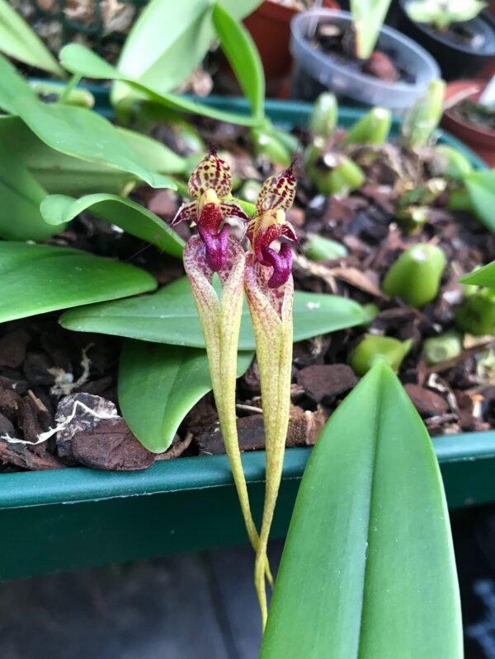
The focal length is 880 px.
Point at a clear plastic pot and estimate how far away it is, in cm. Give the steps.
Position in the image: (350, 75)
Endpoints: (290, 49), (439, 77)
Apparent span = √((439 − 290)² + (77 − 49)²) = 152 px
True span ≈ 9.2 cm
Depth = focal length × true span / apparent span = 880 × 9.2 / 152 = 53.3 cm
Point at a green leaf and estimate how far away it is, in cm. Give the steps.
Position in the image: (186, 327)
Endpoints: (60, 320), (367, 315)
Apparent span = √((367 − 60)² + (320 − 315)²) = 307 px
True span ≈ 11.2 cm
Depth = focal length × true span / apparent span = 880 × 11.2 / 307 = 32.1 cm
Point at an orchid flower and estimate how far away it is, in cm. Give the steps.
Position in the image: (271, 334)
Endpoints: (264, 624), (274, 176)
Apparent span = √((274 − 264)² + (624 − 176)²) = 448 px
True span ≈ 14.3 cm
Depth = focal length × true span / apparent span = 880 × 14.3 / 448 = 28.1 cm
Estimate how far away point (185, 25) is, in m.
0.419
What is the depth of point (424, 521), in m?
0.274
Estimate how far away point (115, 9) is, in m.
0.486
